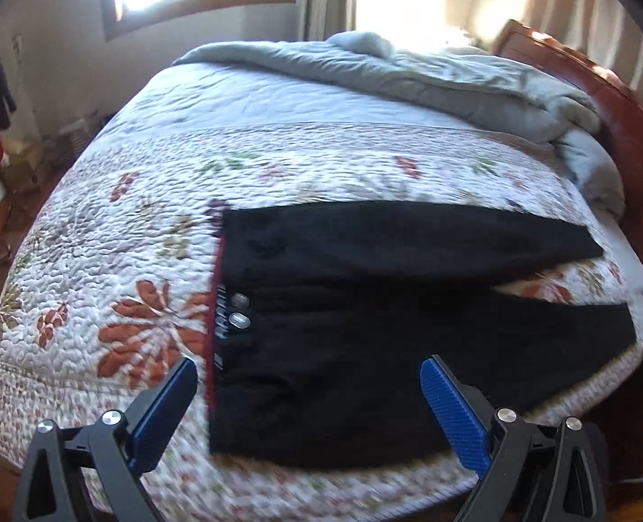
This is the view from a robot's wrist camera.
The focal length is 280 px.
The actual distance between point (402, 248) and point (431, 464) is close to 286 mm.
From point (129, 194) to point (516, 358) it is 710 mm.
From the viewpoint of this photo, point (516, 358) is 294 mm away.
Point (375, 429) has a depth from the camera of 239 mm.
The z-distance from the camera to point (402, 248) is 382 mm.
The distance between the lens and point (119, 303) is 292 mm.
